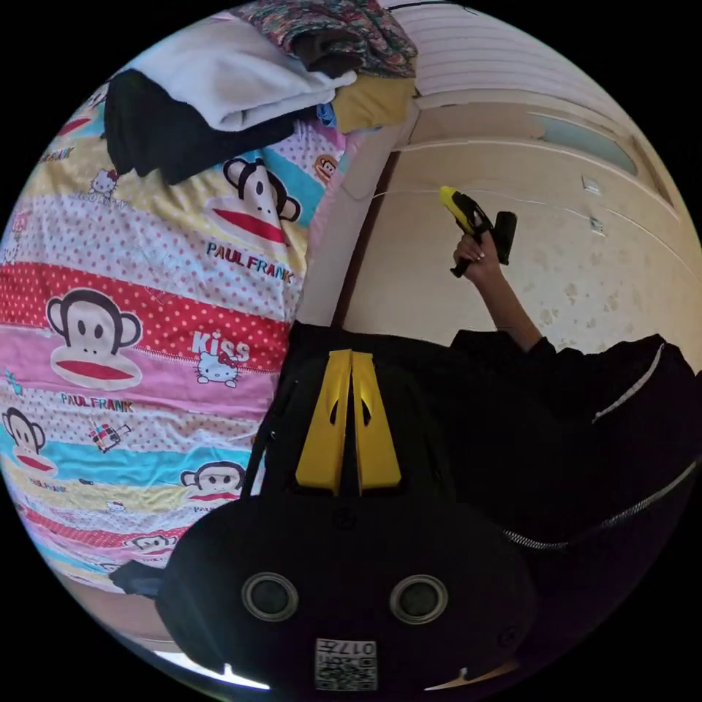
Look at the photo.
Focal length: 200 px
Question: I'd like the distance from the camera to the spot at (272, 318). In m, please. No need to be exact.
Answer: Approximately 0.40 m.

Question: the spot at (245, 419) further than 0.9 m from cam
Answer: no

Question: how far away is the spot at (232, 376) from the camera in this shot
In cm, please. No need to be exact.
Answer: It's roughly 39 cm from the lens.

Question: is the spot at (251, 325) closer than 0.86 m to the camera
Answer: yes

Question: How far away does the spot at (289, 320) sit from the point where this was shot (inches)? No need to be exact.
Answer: It's roughly 17 in from the lens.

